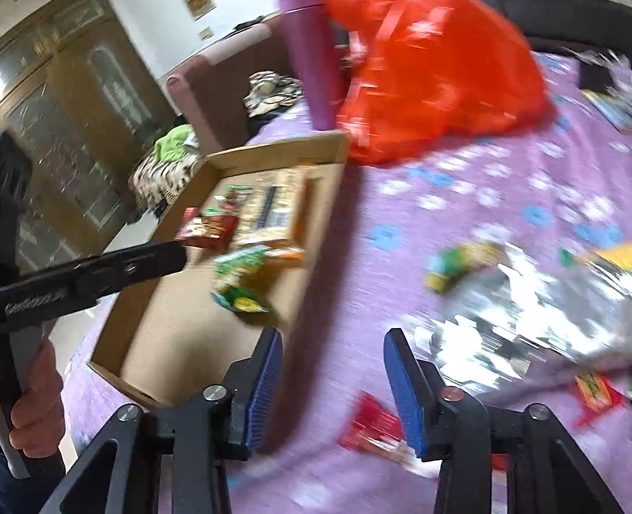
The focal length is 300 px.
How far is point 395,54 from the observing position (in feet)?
0.774

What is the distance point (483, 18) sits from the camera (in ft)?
0.667

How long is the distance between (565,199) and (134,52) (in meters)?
3.831

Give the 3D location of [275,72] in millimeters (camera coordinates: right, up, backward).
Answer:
(-236, 1033, -1463)

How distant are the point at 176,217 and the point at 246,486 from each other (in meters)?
0.304

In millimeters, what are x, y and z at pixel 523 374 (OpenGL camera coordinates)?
(99, -57, -112)

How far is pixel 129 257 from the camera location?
0.138 metres

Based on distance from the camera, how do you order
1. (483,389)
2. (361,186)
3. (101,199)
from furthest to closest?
(101,199)
(361,186)
(483,389)

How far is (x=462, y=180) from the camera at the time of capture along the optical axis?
0.250m

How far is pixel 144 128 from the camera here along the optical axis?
2.823 meters

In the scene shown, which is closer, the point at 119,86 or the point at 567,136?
the point at 567,136

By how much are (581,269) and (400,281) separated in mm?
126

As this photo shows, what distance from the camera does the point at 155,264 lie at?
151 mm

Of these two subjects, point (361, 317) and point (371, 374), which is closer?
point (371, 374)

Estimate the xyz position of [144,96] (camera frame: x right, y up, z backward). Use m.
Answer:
(-1.971, 1.811, -2.677)

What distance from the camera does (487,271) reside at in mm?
144

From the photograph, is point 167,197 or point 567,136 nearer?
point 567,136

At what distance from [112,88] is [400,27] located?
11.367 feet

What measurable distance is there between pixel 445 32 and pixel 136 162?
3524mm

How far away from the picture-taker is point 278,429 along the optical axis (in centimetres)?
17.2

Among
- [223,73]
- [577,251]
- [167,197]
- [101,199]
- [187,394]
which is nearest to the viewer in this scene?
[577,251]

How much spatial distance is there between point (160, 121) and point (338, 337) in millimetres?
3732

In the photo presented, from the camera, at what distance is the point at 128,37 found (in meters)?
2.188
